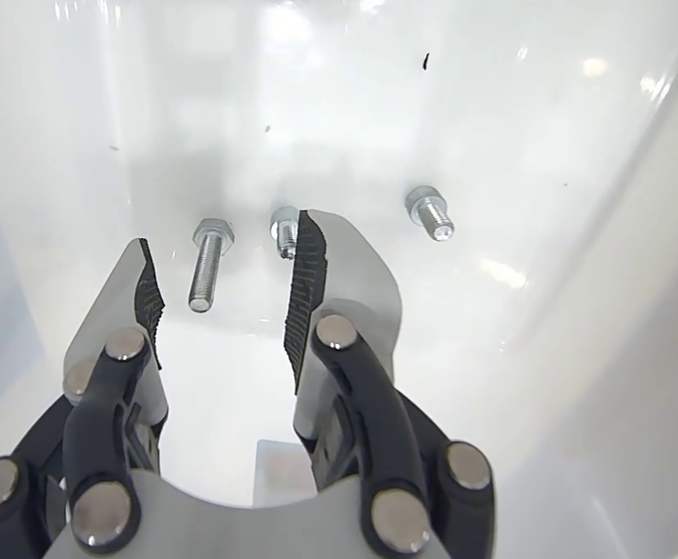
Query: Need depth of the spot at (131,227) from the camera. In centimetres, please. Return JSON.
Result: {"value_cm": 14}
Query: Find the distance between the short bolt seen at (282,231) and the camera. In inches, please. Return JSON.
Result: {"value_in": 6}
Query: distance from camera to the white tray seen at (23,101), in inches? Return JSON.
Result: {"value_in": 4}
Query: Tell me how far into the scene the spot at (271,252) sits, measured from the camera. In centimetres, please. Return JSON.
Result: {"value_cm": 16}
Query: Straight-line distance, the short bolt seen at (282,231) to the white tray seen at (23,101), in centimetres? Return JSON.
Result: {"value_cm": 10}
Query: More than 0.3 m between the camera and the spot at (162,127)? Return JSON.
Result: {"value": false}
